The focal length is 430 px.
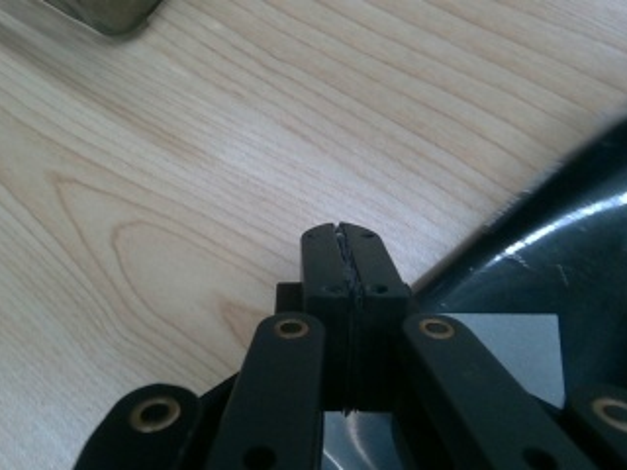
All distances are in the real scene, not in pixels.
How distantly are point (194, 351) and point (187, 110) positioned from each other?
7.7 centimetres

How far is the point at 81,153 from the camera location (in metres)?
0.137

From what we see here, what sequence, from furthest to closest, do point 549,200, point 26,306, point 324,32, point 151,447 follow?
point 324,32 > point 26,306 > point 549,200 > point 151,447

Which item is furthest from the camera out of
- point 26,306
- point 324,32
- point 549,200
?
point 324,32

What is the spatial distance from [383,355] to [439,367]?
0.056 ft

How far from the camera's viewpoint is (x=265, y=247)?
124 mm

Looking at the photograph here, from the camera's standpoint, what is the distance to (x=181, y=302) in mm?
121

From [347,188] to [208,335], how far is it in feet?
0.191

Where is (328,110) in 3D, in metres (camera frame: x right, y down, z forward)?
(0.005, -0.040, 0.136)

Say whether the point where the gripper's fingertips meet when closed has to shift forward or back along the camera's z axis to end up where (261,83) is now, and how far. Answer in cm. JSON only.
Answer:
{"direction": "forward", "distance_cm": 2.7}

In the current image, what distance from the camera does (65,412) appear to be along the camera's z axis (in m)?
0.115

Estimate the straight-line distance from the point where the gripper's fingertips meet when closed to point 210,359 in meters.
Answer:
0.044

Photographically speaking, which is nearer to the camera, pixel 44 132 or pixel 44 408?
pixel 44 408

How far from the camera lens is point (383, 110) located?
13.4 centimetres

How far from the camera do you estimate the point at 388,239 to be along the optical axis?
0.123 m

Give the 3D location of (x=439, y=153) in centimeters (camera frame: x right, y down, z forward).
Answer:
(3.8, -2.4, 12.9)

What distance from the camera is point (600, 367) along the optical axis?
0.091 meters

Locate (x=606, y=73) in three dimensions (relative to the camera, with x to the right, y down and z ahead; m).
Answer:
(0.090, -0.050, 0.133)

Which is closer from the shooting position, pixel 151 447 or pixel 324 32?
pixel 151 447

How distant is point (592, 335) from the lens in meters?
0.092

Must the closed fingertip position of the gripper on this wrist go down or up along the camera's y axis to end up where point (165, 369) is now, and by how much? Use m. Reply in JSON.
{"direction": "down", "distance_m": 0.031}

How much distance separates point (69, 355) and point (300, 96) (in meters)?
0.104

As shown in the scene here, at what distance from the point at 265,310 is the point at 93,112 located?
0.090 metres

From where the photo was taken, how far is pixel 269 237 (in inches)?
4.92

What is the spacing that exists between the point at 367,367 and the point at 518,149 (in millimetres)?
87

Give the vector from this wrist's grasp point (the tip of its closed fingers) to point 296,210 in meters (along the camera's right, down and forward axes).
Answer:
(-0.010, -0.014, 0.014)
